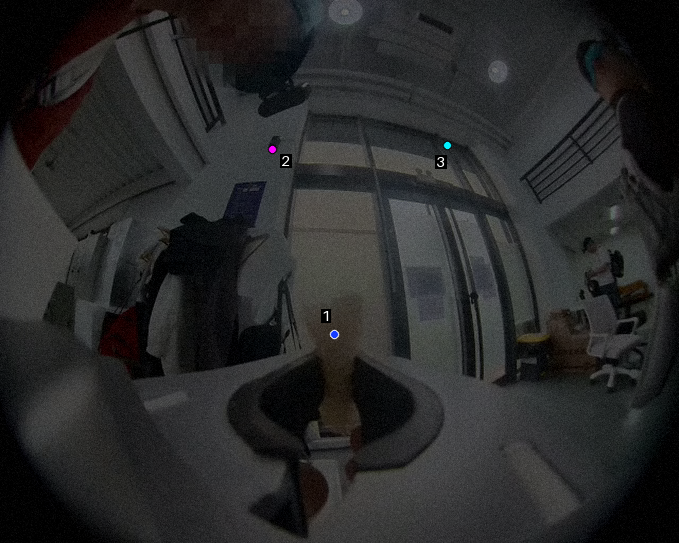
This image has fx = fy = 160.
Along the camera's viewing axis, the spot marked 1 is 0.08 m out.
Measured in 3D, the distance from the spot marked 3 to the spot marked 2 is 3.40 m.
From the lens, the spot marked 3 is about 2.44 m away.
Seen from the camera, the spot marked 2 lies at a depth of 1.31 m.
